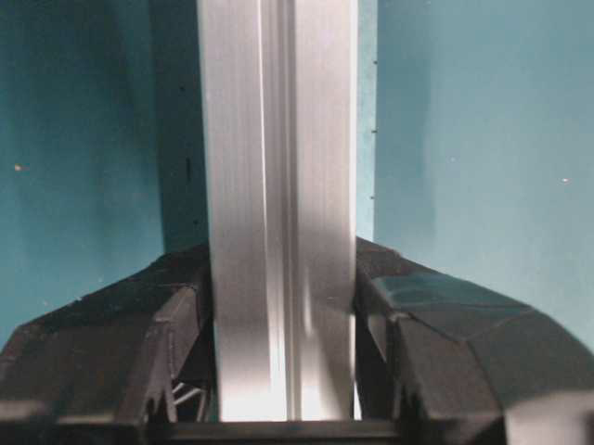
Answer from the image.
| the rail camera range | 12.2 centimetres |
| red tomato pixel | not in view |
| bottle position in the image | not in this picture |
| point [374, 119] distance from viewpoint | 16.9 centimetres |
